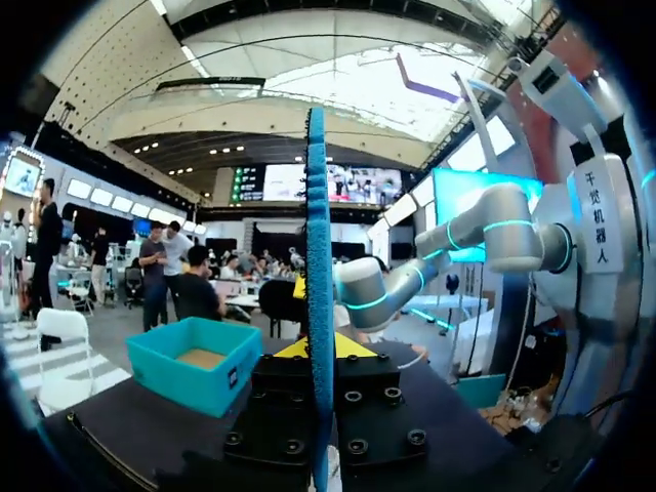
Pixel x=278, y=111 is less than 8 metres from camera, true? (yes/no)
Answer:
Yes
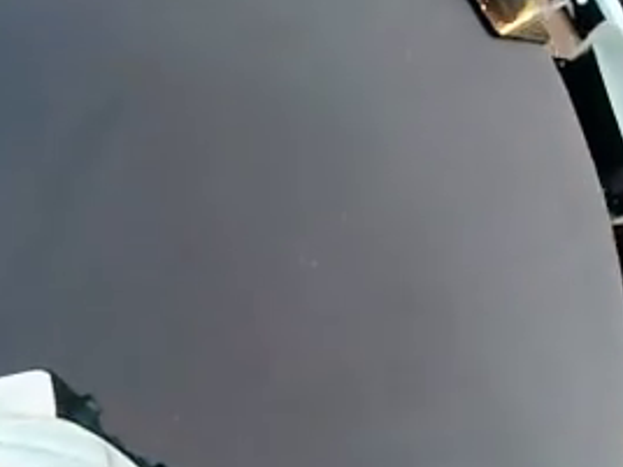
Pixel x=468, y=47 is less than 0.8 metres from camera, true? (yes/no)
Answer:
Yes
